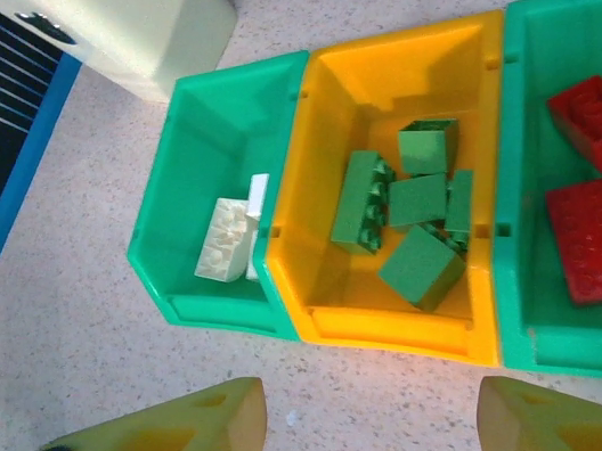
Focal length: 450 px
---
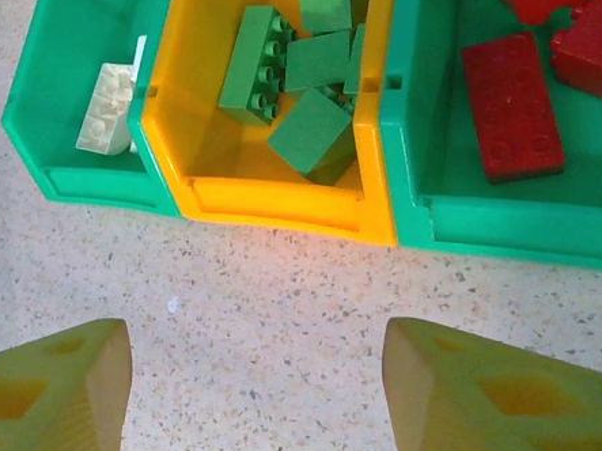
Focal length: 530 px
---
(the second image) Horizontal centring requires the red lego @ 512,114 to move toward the left.
